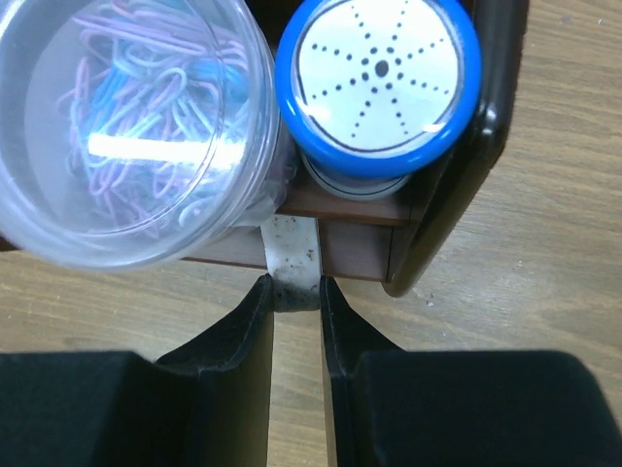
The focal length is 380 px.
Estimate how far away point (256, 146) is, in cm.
6.9
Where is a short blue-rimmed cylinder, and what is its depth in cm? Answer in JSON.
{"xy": [379, 80], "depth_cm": 6.0}
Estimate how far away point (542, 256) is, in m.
0.19
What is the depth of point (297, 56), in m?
0.06
